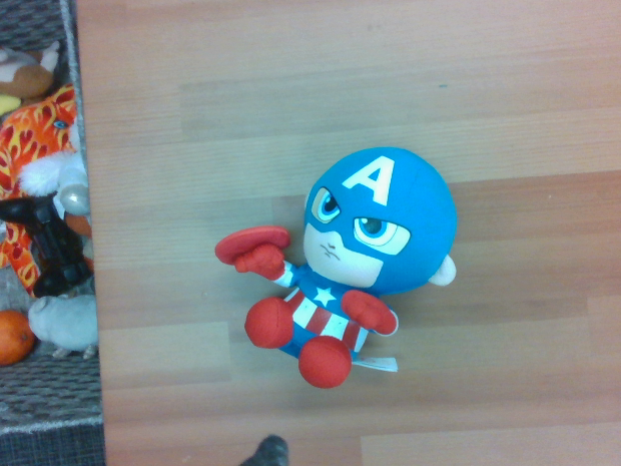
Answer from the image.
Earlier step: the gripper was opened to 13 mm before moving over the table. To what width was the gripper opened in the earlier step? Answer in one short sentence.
The gripper was opened to 13 mm.
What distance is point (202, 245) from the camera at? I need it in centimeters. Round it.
44
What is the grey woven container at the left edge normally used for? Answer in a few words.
Storing or carrying things
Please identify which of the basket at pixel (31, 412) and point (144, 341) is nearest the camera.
point (144, 341)
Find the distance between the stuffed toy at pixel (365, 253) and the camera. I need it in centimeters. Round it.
35
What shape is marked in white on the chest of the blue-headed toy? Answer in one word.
Star
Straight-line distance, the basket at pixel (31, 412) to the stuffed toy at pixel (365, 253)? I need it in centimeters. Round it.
47
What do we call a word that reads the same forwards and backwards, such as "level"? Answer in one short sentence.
It is called a palindrome.
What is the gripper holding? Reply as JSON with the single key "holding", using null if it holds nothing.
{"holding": null}
